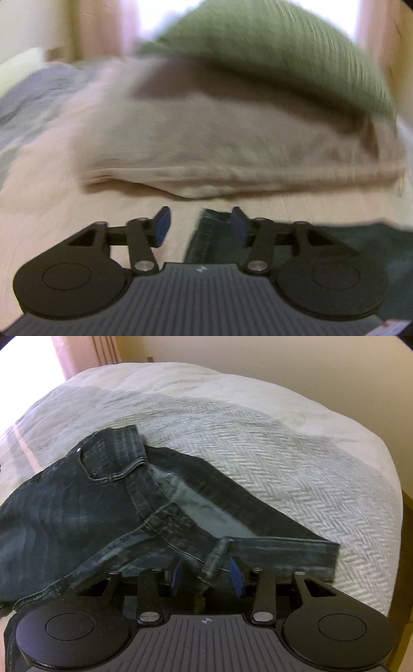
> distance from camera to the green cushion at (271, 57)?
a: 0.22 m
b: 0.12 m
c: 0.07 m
a
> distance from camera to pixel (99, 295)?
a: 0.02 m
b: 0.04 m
b
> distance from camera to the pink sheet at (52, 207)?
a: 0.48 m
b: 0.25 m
b
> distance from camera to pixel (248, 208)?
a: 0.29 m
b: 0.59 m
a
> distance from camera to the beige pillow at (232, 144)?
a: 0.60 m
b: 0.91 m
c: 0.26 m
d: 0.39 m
c
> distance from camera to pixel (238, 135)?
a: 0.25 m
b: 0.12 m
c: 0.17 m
a
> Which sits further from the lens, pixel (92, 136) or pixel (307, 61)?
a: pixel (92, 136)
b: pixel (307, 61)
a
